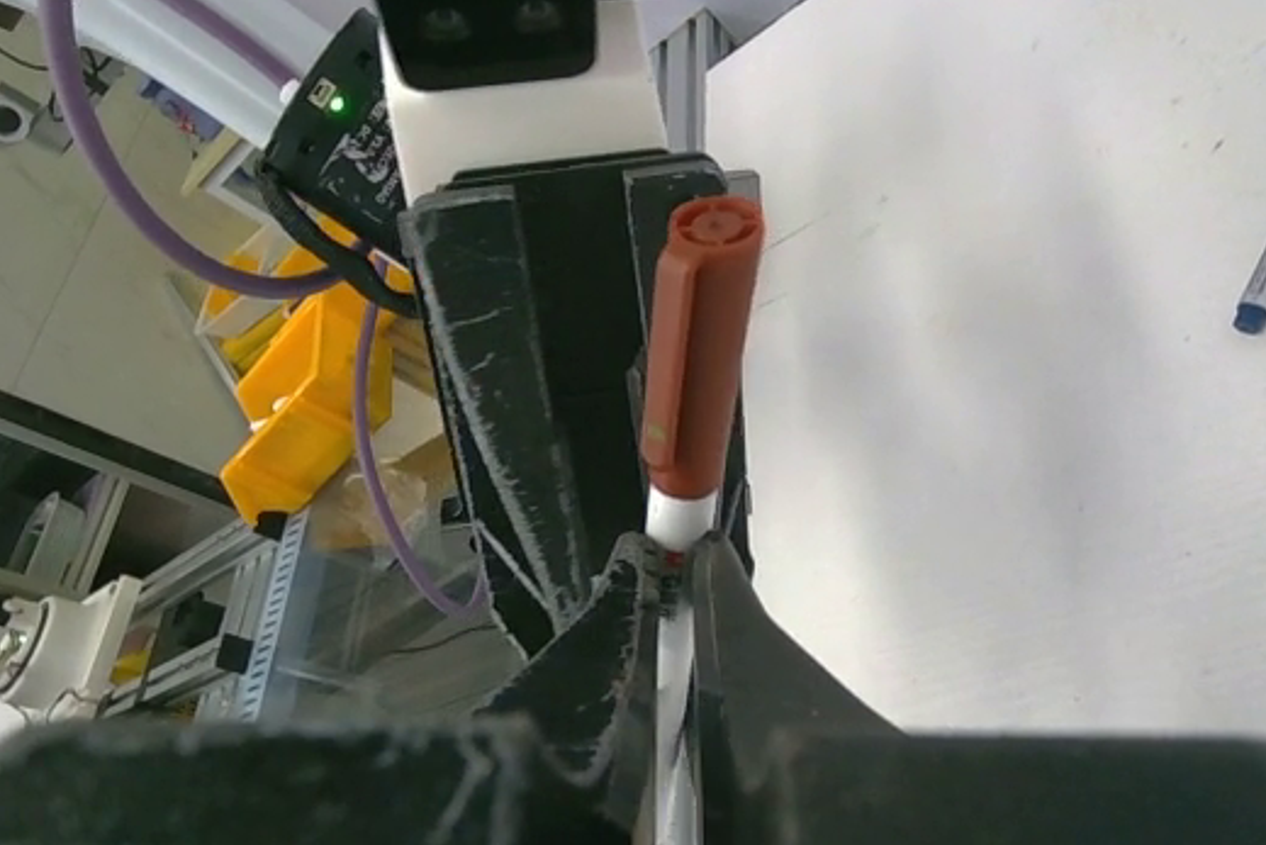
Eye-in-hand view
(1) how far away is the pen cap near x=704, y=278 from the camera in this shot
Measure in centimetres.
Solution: Roughly 10.2 cm
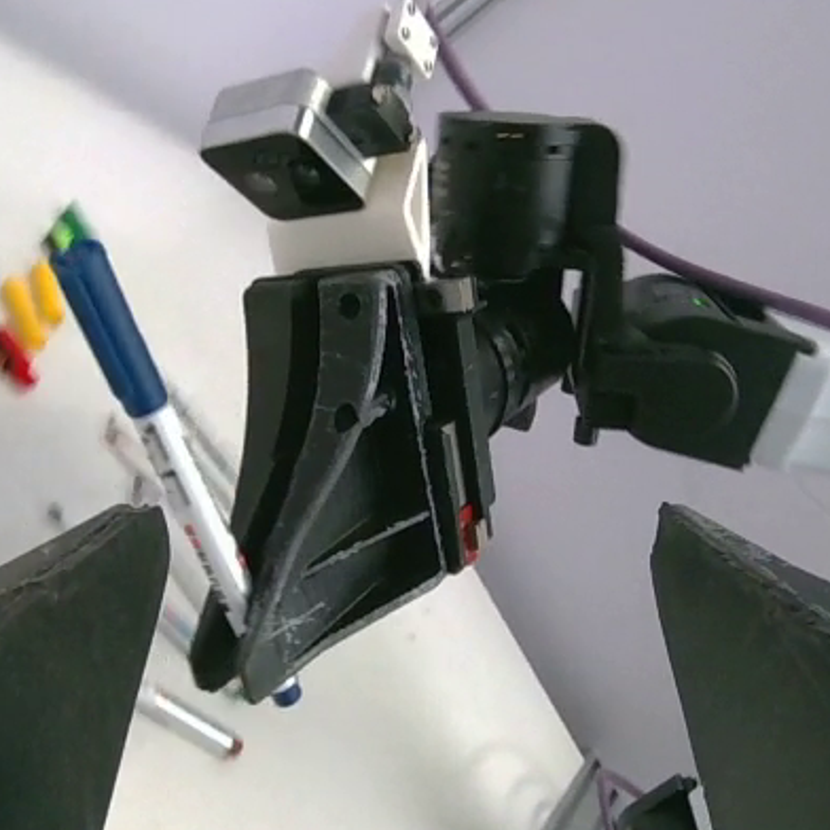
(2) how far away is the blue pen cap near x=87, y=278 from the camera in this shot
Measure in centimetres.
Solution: Roughly 17.9 cm
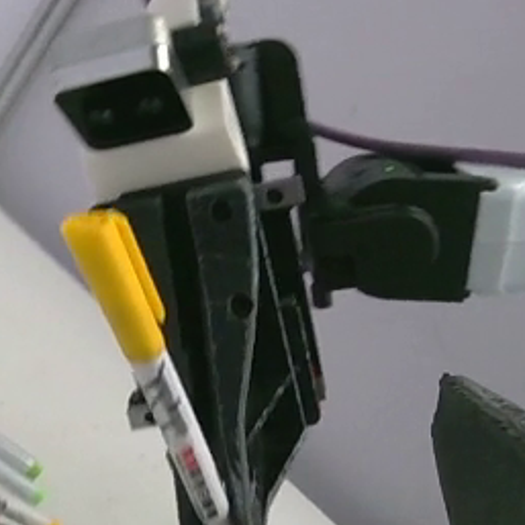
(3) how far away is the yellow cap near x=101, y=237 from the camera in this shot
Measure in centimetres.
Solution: Roughly 18.1 cm
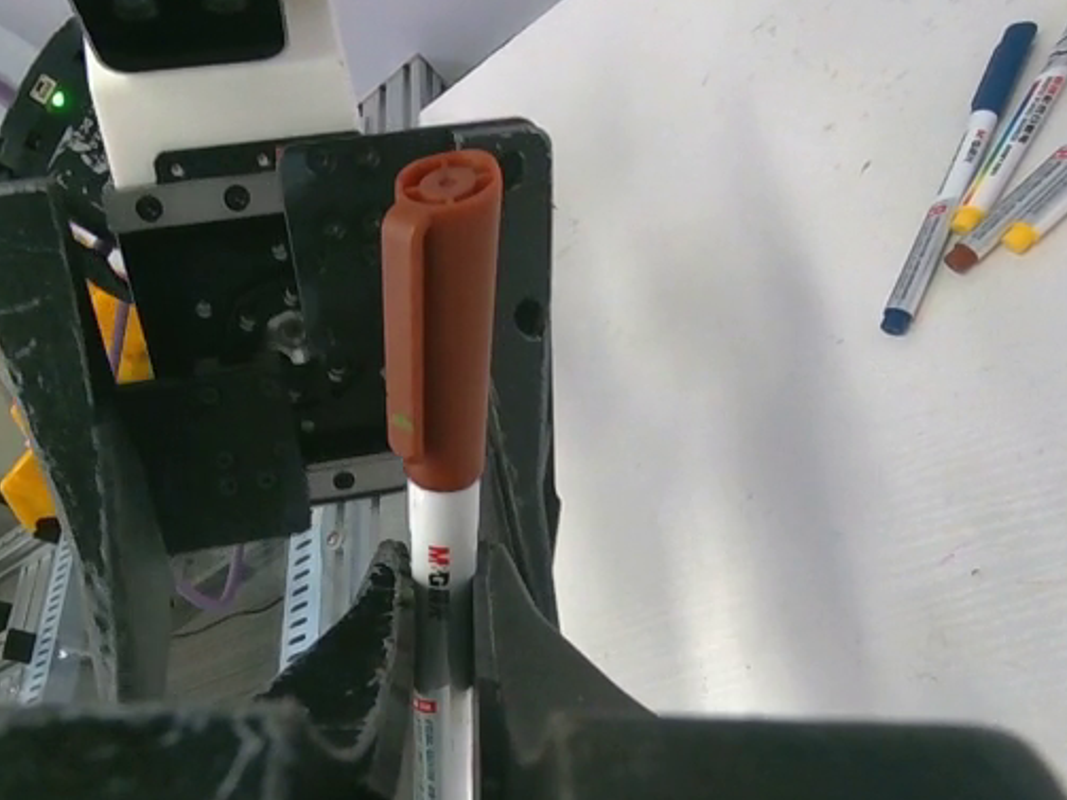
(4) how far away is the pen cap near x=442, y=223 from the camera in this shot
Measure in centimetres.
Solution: Roughly 9.2 cm
